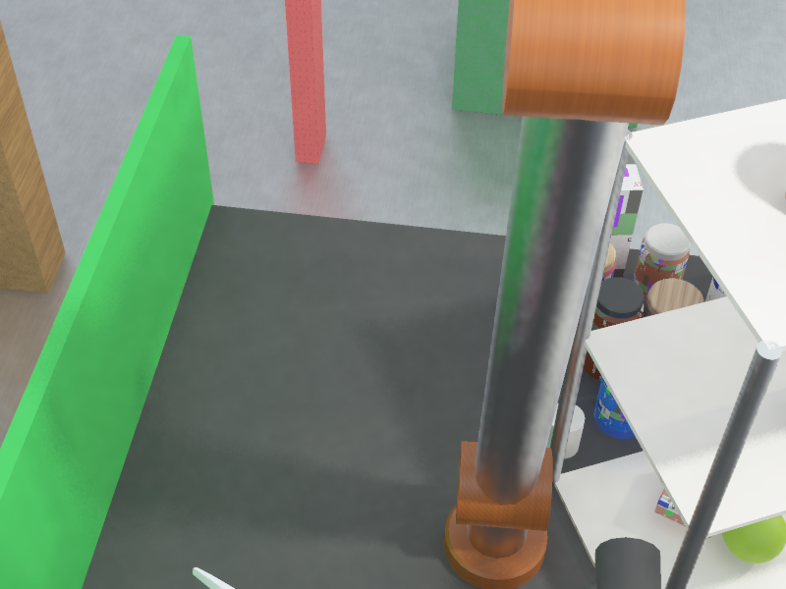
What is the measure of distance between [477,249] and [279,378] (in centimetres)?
36.5

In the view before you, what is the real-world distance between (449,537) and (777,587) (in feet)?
1.267

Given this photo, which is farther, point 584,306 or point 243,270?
point 243,270

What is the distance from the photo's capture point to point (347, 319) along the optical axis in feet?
5.461

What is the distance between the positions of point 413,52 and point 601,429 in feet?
7.045

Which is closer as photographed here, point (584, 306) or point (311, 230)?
point (584, 306)

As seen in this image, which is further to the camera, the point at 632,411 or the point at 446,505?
the point at 446,505

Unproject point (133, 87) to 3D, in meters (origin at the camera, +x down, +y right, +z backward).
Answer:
(-0.583, -0.732, -3.368)

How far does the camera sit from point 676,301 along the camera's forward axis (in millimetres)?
1515

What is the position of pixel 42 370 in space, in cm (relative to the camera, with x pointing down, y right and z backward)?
(7.8, -35.7, -121.9)

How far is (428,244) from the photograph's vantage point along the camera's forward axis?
1762 millimetres

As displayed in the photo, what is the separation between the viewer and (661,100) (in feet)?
2.326

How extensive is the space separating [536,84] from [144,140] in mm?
844

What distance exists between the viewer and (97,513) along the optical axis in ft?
4.653

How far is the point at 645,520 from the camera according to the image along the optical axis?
144.9 centimetres

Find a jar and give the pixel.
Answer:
[661, 256]

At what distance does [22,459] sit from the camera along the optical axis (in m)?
1.161

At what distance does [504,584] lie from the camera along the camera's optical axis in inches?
54.23
